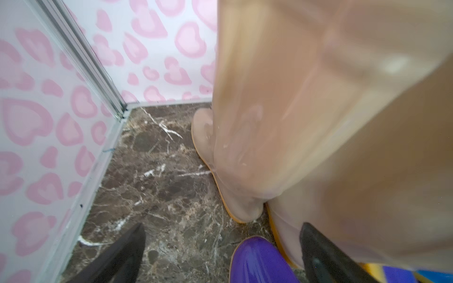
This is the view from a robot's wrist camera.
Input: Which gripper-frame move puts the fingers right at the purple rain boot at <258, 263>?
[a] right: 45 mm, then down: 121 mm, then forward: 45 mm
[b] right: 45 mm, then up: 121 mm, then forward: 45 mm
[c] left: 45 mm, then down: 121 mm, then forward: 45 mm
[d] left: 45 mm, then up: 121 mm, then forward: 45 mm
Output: a
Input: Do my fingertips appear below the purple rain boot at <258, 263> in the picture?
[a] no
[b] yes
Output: a
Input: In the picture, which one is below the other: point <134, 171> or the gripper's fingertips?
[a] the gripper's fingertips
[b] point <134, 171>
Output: a
